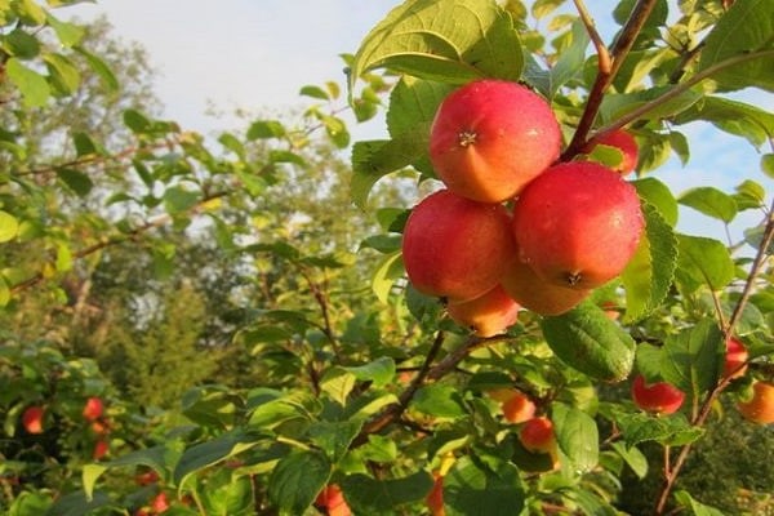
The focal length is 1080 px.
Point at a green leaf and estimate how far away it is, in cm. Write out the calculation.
Pixel: (650, 267)
Edge pixels: (637, 319), (659, 213)
Size in the image = sqrt((659 - 637)^2 + (319 - 213)^2) = 108 px
Physical size: about 4.0 cm
Depth = focal length * physical size / size in the image = 1080 * 4.0 / 108 = 40.0 cm
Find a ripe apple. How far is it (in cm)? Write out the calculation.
Pixel: (493, 139)
Edge pixels: (432, 163), (555, 116)
Size in the image = sqrt((555 - 432)^2 + (163 - 116)^2) = 132 px
Physical size: about 4.3 cm
Depth = focal length * physical size / size in the image = 1080 * 4.3 / 132 = 35.2 cm
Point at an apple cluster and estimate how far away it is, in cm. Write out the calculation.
Pixel: (516, 210)
Edge pixels: (480, 81), (545, 314)
Size in the image = sqrt((545 - 480)^2 + (314 - 81)^2) = 242 px
Physical size: about 8.0 cm
Depth = focal length * physical size / size in the image = 1080 * 8.0 / 242 = 35.7 cm
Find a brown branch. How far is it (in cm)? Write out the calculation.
Pixel: (116, 241)
Edge pixels: (10, 290), (227, 192)
Size in the image = sqrt((227 - 10)^2 + (290 - 192)^2) = 238 px
Physical size: about 26.2 cm
Depth = focal length * physical size / size in the image = 1080 * 26.2 / 238 = 118.9 cm
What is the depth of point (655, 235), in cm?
39.2
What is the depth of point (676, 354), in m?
0.553
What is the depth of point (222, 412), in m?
0.786
